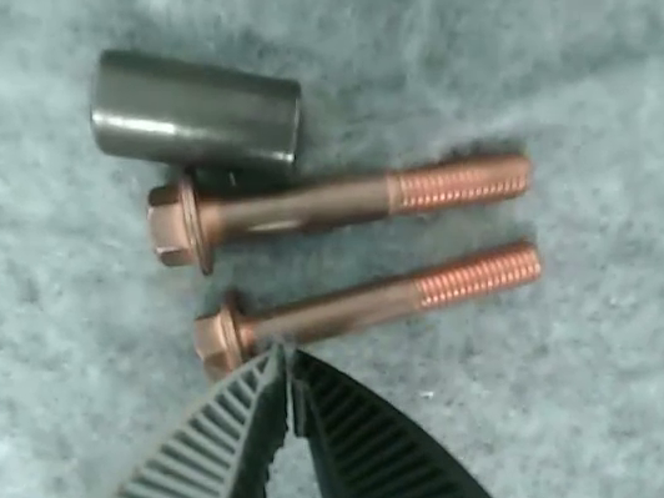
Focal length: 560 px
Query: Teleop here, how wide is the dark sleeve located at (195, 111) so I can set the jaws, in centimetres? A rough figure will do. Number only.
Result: 2
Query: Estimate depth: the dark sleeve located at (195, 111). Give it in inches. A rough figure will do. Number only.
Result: 4
